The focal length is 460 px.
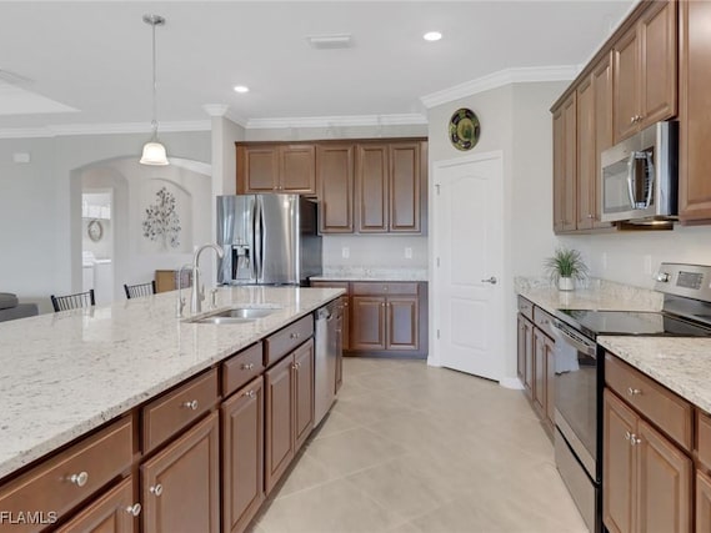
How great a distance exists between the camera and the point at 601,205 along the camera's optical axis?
264cm

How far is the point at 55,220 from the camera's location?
5.95 metres

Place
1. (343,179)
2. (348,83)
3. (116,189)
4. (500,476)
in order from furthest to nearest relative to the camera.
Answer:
(116,189) → (343,179) → (348,83) → (500,476)

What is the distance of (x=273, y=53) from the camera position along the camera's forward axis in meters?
3.58

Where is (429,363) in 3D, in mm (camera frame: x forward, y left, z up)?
(4699, -758, -998)

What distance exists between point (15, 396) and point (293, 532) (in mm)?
1341

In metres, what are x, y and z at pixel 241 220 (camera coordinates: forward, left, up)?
(4.88, 1.19, 0.48)

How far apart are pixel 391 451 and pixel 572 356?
4.06 feet

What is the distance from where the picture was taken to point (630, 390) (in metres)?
1.58

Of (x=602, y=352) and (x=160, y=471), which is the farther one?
(x=602, y=352)

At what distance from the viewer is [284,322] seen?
2210 millimetres

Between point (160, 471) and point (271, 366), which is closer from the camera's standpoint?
point (160, 471)

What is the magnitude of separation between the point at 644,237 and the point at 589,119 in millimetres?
833

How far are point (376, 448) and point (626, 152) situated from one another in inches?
84.4

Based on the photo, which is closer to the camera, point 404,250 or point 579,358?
point 579,358

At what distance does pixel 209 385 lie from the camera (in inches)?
61.4

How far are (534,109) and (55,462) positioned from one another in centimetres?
402

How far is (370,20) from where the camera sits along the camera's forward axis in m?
3.04

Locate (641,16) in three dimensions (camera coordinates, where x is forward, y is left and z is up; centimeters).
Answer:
(215, -137, 119)

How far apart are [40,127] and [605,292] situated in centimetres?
654

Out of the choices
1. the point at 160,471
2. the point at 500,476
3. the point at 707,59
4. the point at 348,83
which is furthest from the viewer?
the point at 348,83

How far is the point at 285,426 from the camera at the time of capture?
2318 mm

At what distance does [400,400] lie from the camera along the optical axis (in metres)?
3.68
